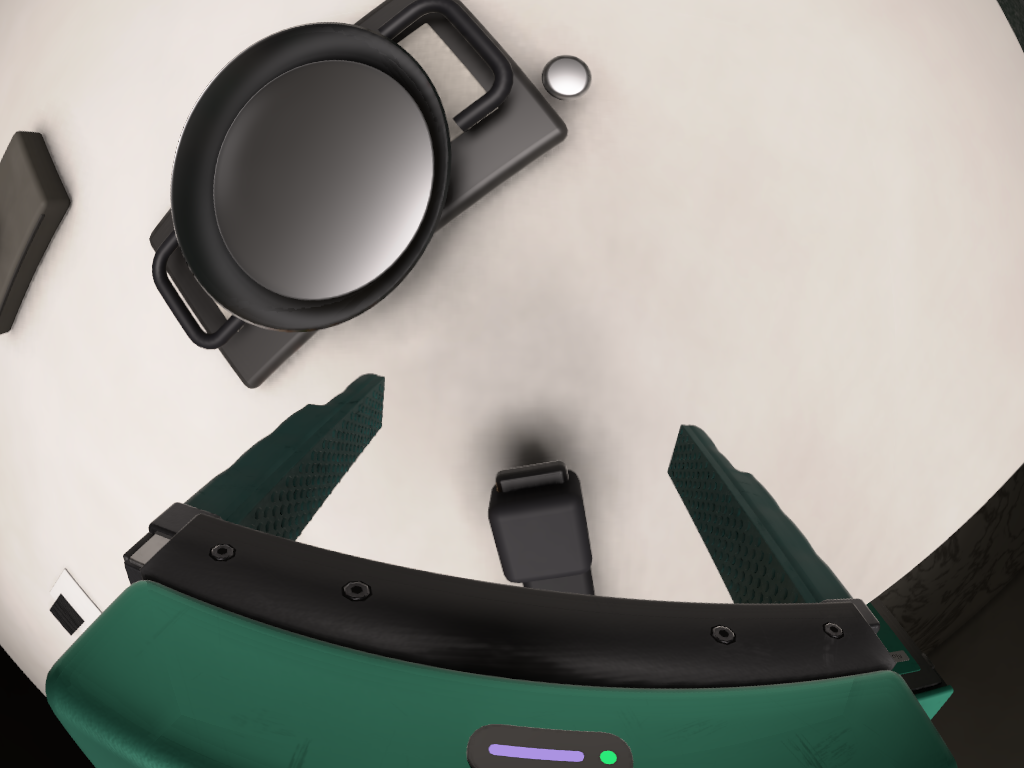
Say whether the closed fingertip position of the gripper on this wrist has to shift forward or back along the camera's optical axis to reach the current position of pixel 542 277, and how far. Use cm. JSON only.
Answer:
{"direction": "forward", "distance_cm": 7.3}

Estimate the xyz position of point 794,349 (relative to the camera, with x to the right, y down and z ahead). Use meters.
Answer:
(0.186, -0.023, 0.285)

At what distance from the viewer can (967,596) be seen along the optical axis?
1.270m

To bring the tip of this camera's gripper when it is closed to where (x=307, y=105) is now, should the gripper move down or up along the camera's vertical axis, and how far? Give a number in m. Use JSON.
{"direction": "up", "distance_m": 0.177}

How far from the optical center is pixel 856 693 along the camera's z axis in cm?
5.1

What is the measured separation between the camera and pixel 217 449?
1.069ft

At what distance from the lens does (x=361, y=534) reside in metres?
0.339

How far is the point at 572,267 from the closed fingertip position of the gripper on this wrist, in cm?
11.5

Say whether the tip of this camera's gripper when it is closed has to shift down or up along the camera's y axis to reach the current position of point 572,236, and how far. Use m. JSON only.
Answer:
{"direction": "up", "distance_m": 0.104}

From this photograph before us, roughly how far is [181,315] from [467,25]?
23.2 cm

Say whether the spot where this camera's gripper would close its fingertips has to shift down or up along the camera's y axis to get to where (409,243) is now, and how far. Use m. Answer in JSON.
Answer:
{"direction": "up", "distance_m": 0.094}

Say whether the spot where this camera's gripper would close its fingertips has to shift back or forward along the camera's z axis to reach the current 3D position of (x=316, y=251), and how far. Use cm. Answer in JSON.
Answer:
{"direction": "forward", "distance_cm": 4.8}

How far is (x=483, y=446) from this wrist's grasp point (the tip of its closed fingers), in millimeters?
111

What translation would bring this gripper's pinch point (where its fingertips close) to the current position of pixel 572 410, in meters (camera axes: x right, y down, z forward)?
(0.030, -0.002, 0.096)

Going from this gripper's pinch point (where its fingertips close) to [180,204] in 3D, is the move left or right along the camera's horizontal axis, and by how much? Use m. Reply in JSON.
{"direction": "left", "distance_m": 0.202}

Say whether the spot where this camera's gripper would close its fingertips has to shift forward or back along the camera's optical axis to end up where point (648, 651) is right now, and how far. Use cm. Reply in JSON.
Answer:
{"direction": "back", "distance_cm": 14.4}

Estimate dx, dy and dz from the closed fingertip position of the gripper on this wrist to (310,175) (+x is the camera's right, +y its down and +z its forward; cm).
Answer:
(-12.2, -13.6, 3.6)

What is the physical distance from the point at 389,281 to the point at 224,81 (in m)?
0.160

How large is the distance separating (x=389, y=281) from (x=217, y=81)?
16.1 cm

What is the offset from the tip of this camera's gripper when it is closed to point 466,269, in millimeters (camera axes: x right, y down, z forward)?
(-35, -85, 74)
